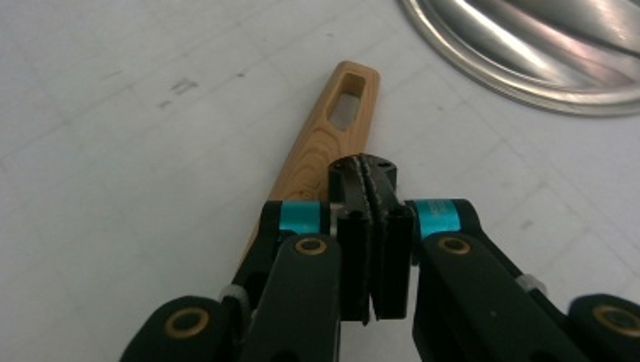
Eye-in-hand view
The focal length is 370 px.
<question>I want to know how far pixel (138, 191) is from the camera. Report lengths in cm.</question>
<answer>12.1 cm, roughly.</answer>
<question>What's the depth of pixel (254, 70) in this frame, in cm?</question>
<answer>Close to 13.6 cm.</answer>
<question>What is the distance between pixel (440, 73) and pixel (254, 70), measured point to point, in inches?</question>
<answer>About 2.7 in.</answer>
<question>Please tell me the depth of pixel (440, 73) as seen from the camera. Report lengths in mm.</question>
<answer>About 139 mm from the camera.</answer>
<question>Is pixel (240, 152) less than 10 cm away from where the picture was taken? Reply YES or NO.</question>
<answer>NO</answer>
